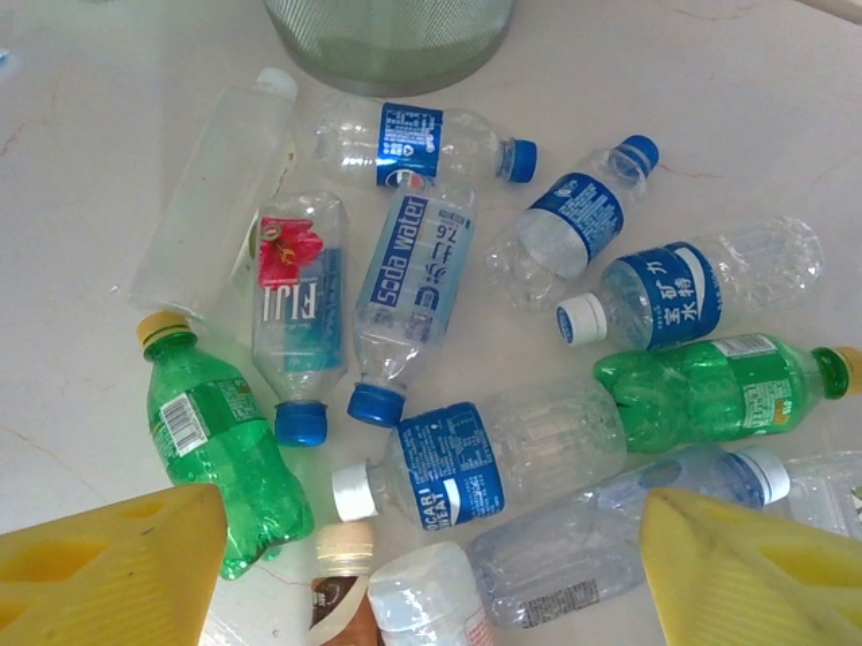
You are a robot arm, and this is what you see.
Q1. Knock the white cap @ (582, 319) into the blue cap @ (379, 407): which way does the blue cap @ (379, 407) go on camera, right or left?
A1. Left

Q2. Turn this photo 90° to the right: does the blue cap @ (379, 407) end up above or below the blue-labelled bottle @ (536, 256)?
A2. Above

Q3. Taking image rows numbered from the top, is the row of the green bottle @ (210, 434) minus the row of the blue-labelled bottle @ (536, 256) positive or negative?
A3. Positive

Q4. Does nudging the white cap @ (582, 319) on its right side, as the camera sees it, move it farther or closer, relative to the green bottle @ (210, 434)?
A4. Closer

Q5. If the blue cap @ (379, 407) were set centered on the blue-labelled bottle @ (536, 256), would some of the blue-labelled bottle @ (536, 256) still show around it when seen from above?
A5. Yes

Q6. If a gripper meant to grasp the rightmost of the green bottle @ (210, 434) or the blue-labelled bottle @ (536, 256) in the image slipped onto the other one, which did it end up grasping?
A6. The green bottle

